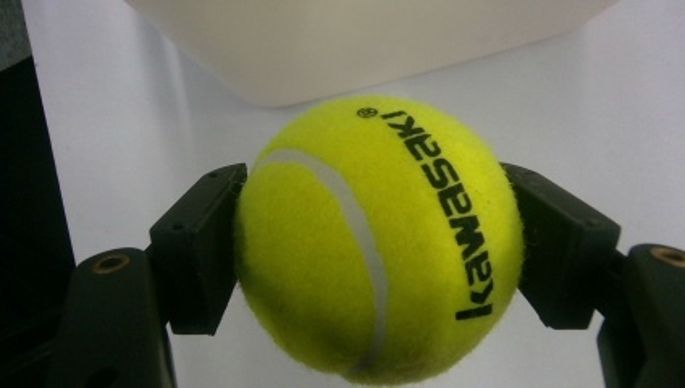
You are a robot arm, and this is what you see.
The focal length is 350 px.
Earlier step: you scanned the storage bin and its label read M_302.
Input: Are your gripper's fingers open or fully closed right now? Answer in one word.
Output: Open
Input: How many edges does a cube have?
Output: Twelve edges
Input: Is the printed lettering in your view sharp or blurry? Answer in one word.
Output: Sharp
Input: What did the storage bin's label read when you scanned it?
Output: The storage bin's label read M_302.
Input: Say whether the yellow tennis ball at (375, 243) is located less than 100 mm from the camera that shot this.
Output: yes
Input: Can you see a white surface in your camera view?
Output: Yes, beneath the gripper.
